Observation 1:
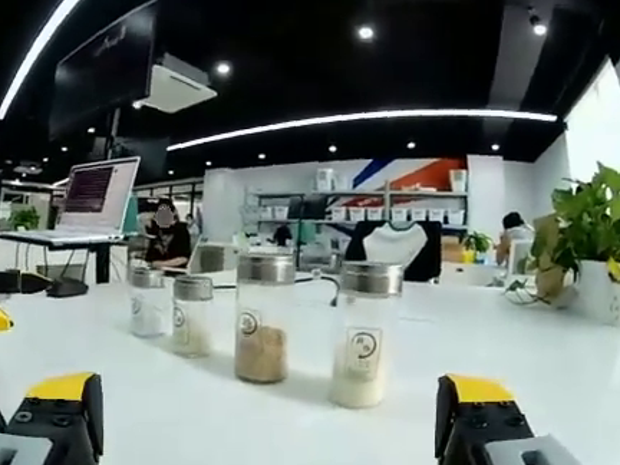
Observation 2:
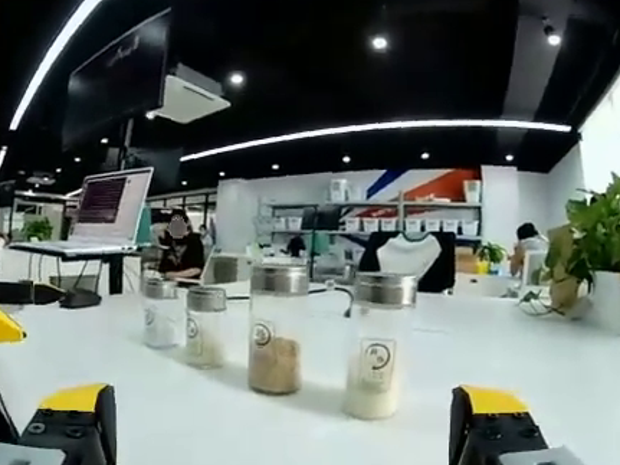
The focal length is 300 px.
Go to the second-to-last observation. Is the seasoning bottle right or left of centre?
left

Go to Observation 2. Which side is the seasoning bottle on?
left

